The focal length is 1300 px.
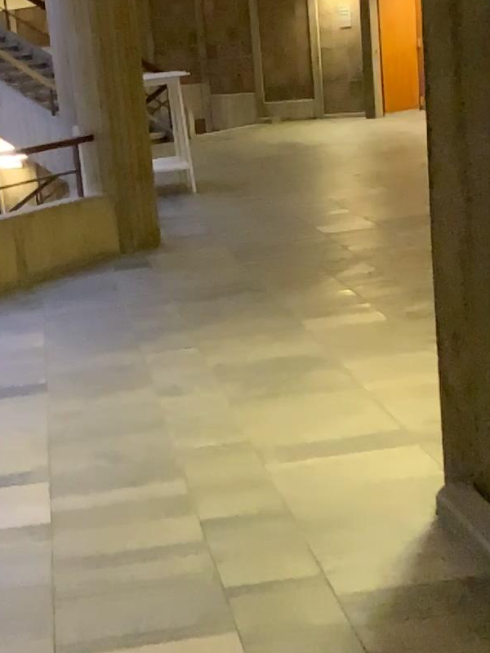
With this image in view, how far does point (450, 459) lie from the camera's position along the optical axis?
14.4 ft

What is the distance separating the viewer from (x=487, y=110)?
396cm

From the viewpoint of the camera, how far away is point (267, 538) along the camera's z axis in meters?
4.15

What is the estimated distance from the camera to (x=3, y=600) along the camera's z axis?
3.85m

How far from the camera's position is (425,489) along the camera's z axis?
4506 millimetres

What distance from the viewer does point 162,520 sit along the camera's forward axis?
14.4 feet
